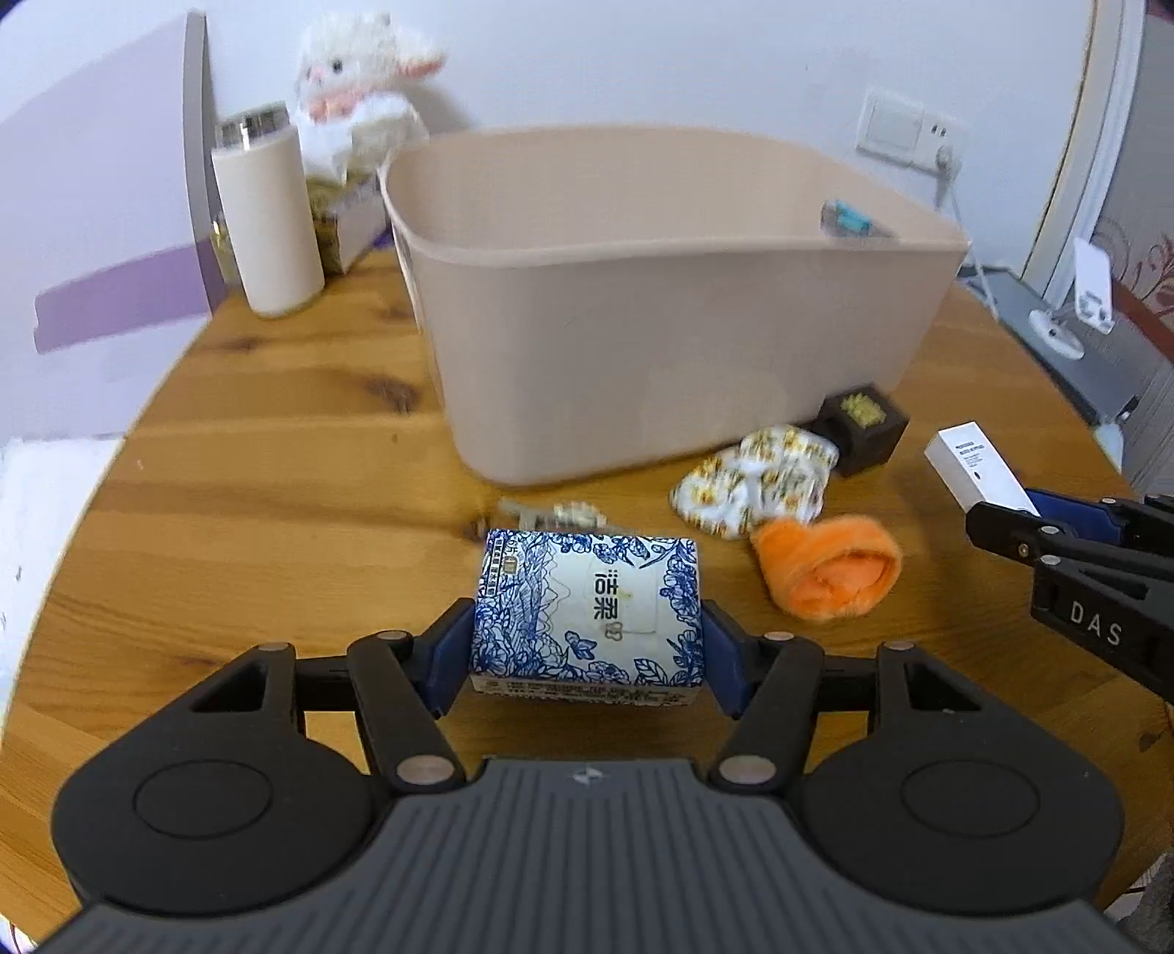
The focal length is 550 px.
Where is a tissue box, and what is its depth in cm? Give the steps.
Location: (593, 617)
Endpoints: (585, 699), (594, 534)
Size in pixels = sqrt((594 - 585)**2 + (699 - 534)**2) = 165 px
True size ~ 4.5 cm
Distance from the camera = focal length * true size / size in pixels = 550 * 4.5 / 165 = 15.0 cm
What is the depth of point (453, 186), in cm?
29.7
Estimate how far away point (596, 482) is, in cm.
25.4
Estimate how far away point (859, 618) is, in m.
0.21
